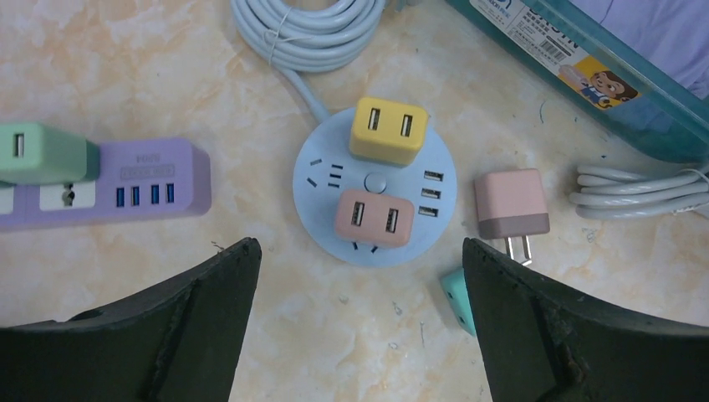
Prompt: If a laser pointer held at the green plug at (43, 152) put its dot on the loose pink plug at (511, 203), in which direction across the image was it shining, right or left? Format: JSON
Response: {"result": "right"}

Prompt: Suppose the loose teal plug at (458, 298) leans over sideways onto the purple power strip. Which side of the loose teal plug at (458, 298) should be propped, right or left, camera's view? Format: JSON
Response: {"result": "left"}

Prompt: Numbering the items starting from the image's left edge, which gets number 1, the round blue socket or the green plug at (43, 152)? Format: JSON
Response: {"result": "the green plug"}

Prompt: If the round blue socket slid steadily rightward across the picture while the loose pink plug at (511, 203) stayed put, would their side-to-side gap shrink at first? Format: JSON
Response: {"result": "yes"}

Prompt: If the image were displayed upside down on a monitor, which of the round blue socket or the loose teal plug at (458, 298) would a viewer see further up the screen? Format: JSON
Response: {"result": "the loose teal plug"}

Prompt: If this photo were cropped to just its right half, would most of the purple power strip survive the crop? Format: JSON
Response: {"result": "no"}

